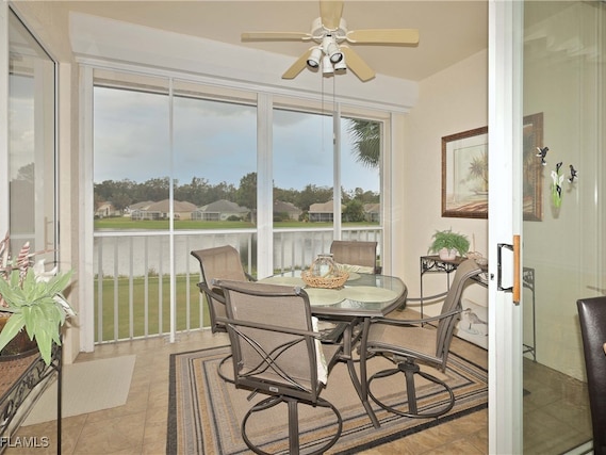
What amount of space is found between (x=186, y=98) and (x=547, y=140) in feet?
10.9

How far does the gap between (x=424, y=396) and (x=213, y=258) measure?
1818 mm

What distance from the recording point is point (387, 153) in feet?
15.2

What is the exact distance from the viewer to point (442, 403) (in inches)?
90.8

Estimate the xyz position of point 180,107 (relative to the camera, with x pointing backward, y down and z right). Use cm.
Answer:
(-368, -124, -126)

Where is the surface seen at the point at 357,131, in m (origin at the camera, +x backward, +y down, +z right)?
(-4.50, -1.23, 0.70)

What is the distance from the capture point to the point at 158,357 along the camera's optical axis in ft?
10.5

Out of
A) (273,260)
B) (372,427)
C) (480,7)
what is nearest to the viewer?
(372,427)

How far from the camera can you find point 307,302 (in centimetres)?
158

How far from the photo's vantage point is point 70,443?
6.54 feet

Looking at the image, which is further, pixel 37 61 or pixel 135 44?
pixel 135 44

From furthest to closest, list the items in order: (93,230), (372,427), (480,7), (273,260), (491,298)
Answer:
(273,260), (93,230), (480,7), (372,427), (491,298)

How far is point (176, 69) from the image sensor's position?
3.40 meters

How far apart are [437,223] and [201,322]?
2934mm

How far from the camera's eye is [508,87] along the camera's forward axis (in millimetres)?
1338

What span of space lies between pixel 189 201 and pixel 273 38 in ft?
6.24

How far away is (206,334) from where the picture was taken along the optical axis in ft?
12.5

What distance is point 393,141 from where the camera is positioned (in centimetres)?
459

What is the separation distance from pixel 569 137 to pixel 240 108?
314 cm

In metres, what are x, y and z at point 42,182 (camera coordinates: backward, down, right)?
(-2.53, -0.31, -1.82)

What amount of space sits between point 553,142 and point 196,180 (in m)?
3.17

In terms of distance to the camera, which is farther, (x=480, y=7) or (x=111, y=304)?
(x=111, y=304)
